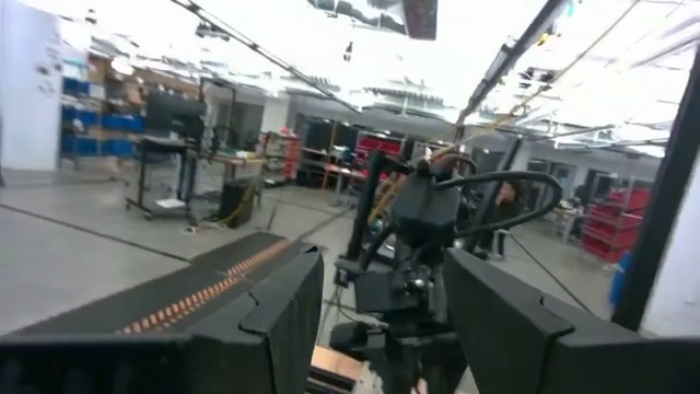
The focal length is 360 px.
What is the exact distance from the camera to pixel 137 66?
5338 millimetres

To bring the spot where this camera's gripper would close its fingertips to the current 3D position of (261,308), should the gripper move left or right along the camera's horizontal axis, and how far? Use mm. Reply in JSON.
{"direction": "left", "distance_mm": 27}

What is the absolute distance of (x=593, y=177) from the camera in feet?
17.25

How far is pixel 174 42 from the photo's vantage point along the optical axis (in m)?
5.26

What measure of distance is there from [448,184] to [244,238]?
155.94 inches

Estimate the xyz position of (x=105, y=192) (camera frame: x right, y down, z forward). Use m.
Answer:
(-3.248, -0.108, 4.604)

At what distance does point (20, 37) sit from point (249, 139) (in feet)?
9.72

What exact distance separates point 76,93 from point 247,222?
3236 mm

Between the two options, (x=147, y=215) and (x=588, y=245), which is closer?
(x=147, y=215)

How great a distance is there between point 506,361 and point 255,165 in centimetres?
510.7

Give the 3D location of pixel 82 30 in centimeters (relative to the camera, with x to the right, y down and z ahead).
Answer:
(-375.0, -235.8, 485.6)

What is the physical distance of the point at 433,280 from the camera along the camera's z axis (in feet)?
1.10

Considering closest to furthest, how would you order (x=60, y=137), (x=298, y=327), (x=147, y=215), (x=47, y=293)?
(x=298, y=327), (x=47, y=293), (x=147, y=215), (x=60, y=137)

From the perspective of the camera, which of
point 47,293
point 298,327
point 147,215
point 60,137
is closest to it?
point 298,327

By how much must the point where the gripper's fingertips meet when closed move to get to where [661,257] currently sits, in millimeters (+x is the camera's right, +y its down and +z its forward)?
(482, 73, 450)

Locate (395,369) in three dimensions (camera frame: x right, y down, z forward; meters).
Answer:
(0.039, 0.154, 0.322)

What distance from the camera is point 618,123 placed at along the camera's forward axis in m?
4.87

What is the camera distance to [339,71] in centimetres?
531.1

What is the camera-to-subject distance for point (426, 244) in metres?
0.35

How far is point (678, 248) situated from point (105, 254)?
531.2 cm

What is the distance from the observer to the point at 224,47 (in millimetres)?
5389

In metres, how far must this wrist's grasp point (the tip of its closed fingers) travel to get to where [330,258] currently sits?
3.88

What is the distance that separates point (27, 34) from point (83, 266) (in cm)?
357.3

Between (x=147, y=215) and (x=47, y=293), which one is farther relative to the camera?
(x=147, y=215)

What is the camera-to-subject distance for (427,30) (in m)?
3.66

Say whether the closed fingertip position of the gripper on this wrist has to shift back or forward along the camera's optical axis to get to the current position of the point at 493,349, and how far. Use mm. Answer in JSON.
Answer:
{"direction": "back", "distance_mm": 33}

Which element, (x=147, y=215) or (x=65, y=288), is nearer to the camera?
(x=65, y=288)
